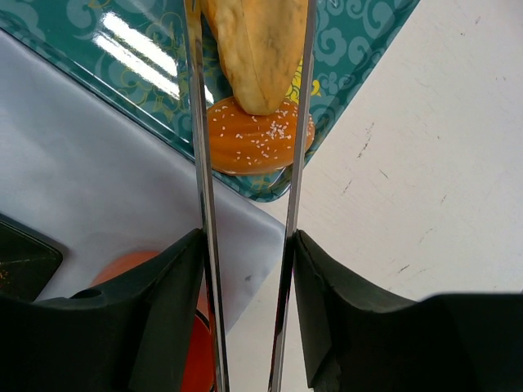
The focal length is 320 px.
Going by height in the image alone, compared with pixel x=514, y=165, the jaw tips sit lower.
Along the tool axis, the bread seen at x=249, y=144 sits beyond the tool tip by 7.1 cm.
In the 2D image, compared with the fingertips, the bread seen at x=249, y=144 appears higher.
